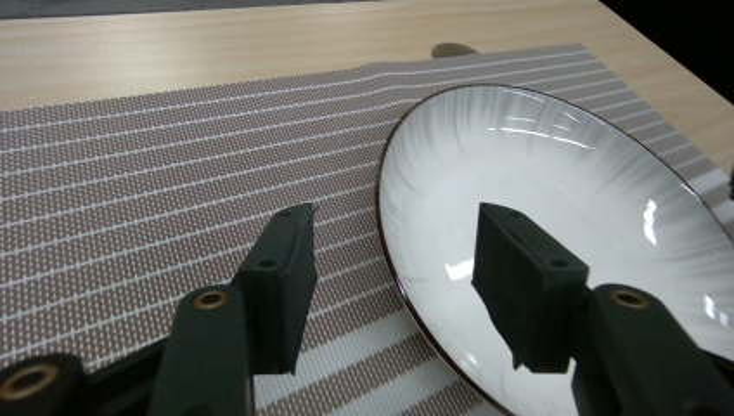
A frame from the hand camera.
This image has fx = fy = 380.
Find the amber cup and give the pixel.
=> not in this picture
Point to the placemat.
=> (173, 174)
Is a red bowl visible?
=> nope
